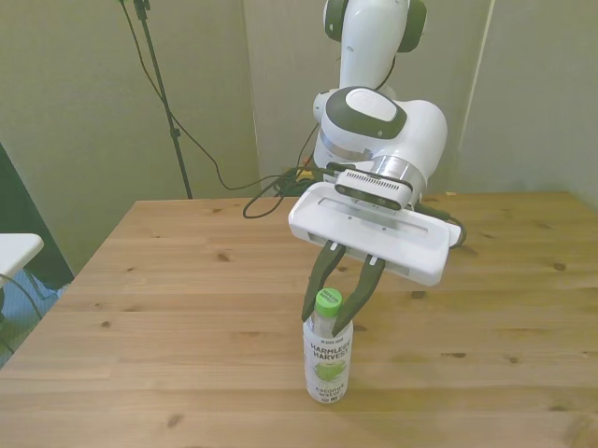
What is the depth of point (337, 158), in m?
0.527
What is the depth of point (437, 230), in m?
0.421
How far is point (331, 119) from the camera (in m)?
0.488
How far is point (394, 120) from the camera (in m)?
0.476
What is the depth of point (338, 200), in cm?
47.9
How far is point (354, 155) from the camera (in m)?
0.513
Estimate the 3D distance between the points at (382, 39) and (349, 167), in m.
0.265
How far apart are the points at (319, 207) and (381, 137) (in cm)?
12.1
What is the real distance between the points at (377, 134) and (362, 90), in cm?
7.1
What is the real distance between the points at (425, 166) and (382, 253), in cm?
14.1
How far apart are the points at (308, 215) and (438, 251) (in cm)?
16.2
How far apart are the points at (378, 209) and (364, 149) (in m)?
0.093
